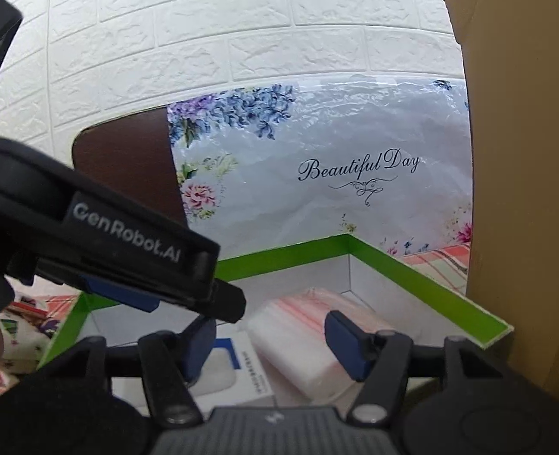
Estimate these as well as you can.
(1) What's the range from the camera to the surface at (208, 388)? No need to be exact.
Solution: About 18 centimetres
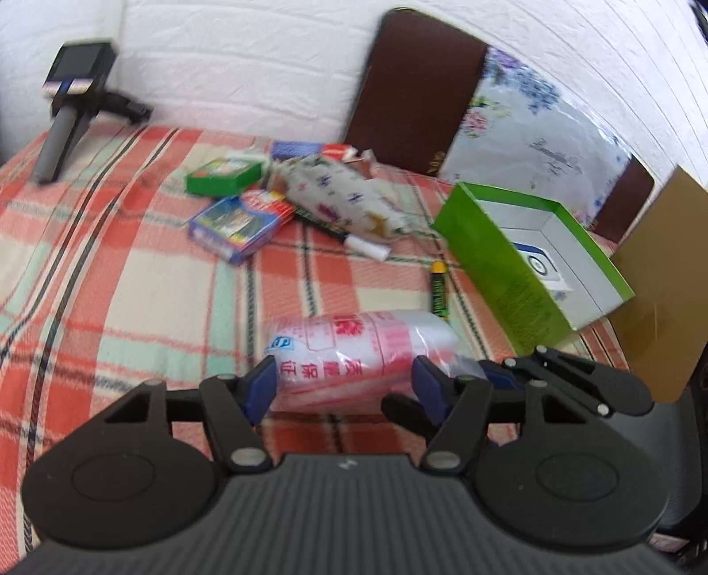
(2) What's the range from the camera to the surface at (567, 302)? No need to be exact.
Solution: About 39 centimetres
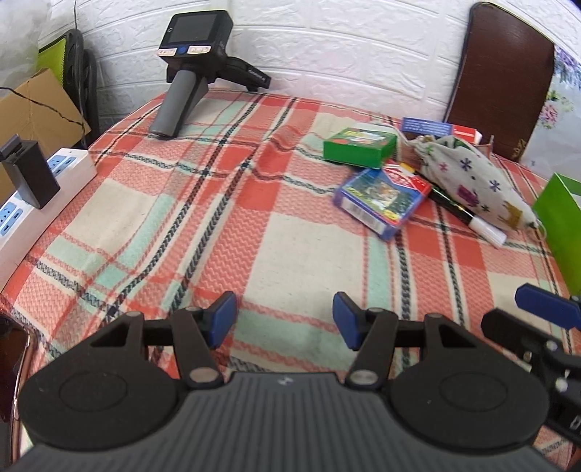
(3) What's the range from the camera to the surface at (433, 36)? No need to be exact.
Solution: About 28 centimetres
